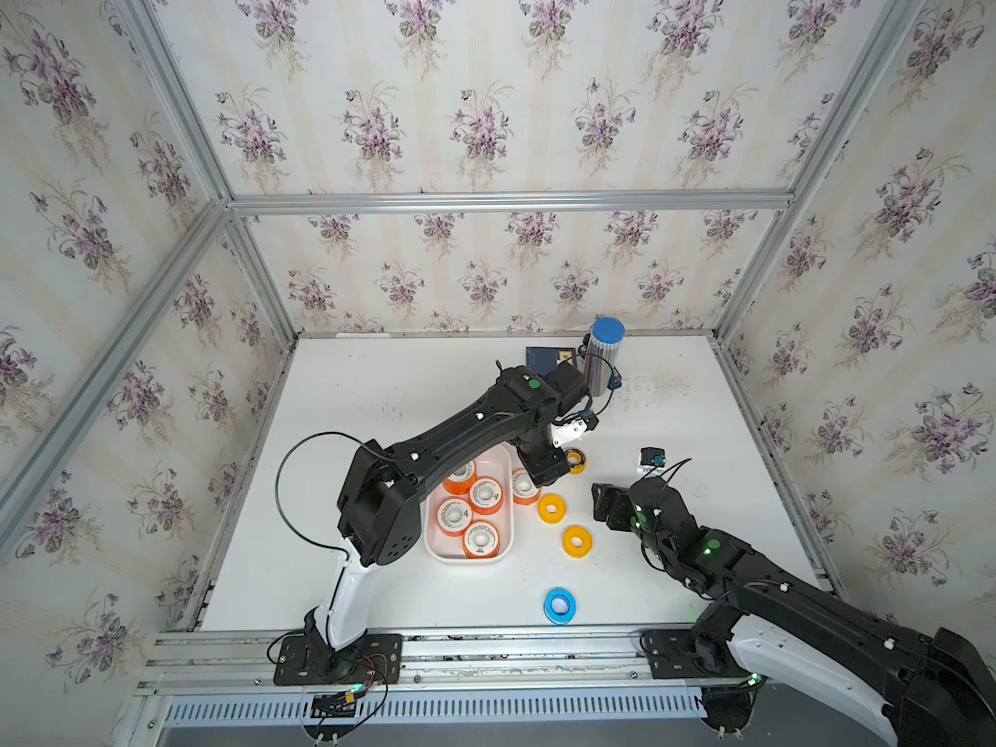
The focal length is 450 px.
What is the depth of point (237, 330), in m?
1.046
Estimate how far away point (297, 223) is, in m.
1.019
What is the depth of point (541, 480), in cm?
73.9
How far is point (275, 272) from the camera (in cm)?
111.3
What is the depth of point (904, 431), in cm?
77.0
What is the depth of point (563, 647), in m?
0.765
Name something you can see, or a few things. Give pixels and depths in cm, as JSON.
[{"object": "aluminium base rail", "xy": [556, 676], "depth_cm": 73.9}, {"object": "blue sealing tape roll", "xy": [559, 606], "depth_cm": 80.3}]
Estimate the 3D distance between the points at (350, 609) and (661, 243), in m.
0.986
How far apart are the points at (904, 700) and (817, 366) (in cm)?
70.7
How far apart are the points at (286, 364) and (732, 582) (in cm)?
111.7
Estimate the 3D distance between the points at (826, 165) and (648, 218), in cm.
34.0
